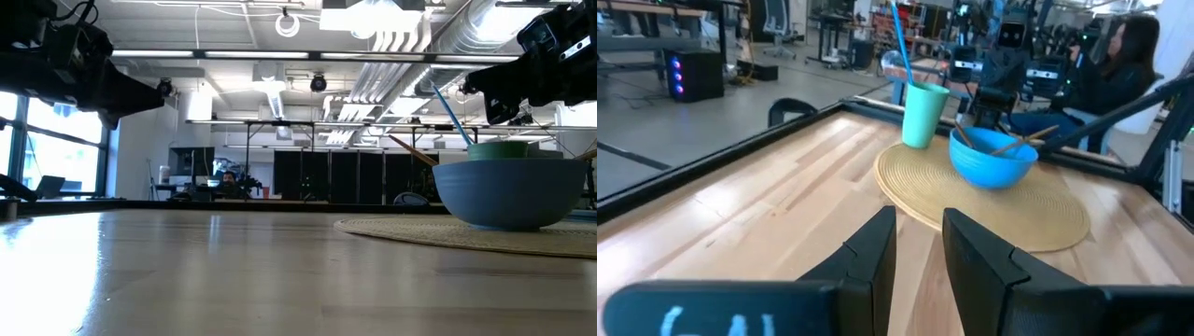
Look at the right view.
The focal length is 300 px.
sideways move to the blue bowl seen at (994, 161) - 137 mm right.
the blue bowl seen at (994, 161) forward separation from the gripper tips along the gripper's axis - 348 mm.
